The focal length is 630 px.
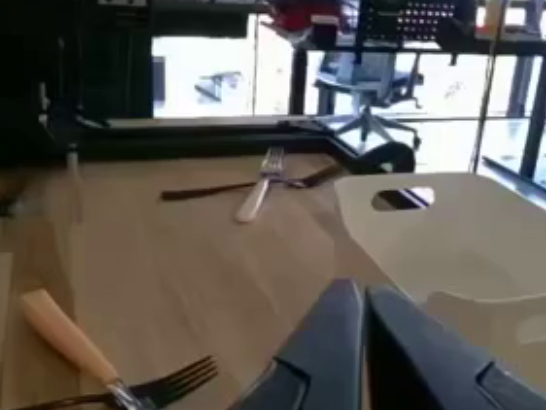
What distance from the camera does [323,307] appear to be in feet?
0.30

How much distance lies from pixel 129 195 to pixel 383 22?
2.03 meters

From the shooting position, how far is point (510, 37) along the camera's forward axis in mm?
2773

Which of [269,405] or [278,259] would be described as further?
[278,259]

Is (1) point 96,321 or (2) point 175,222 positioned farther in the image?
(2) point 175,222

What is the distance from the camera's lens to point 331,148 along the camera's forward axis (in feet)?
2.68

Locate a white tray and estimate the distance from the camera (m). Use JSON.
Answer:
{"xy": [498, 269], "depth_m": 0.482}

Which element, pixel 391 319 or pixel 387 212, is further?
pixel 387 212

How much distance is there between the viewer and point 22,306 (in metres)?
0.45

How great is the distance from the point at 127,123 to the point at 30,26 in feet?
1.18

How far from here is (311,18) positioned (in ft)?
8.44

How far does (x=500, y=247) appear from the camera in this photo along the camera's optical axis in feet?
1.58

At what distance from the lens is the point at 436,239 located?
1.717 feet

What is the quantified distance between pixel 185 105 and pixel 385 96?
121.5cm

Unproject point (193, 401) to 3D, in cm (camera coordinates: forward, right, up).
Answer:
(36.4, -4.5, -11.2)

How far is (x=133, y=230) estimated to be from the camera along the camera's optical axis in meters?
0.57

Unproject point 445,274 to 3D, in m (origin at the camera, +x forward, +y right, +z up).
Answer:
(0.508, 0.142, -0.057)

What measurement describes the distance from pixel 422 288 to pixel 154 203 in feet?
0.92
